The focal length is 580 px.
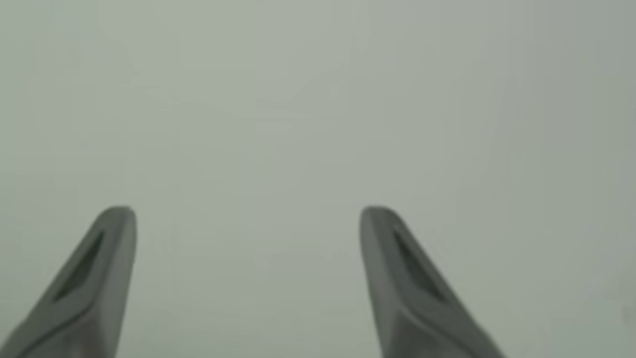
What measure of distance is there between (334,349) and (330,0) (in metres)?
0.342

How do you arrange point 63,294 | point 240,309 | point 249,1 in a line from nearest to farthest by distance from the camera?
point 63,294 < point 249,1 < point 240,309

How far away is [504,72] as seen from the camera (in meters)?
0.535

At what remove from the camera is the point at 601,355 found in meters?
0.582

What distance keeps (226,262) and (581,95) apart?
1.195 feet

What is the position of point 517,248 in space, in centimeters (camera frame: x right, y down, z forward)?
(18.6, 6.5, 56.5)

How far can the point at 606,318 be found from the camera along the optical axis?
57.5 cm

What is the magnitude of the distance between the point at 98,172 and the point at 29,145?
0.078 metres

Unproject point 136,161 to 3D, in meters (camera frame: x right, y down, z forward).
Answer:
(-0.183, -0.019, 0.557)

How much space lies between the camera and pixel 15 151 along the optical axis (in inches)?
21.99

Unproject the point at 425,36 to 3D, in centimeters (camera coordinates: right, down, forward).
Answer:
(9.5, -12.8, 53.0)

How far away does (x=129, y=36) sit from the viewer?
53.5cm

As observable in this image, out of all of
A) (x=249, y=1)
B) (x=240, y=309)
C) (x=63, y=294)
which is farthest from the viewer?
(x=240, y=309)

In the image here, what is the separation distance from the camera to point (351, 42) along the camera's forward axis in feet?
1.746

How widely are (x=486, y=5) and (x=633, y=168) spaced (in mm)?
199

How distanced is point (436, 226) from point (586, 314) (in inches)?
6.56

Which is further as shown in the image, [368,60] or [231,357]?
[231,357]

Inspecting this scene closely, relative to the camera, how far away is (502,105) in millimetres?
540

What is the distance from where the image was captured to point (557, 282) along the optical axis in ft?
1.869

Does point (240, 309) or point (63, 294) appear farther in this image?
point (240, 309)

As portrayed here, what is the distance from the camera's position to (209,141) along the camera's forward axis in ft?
1.811

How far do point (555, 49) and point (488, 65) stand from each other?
0.057 meters

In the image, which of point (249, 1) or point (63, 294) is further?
point (249, 1)
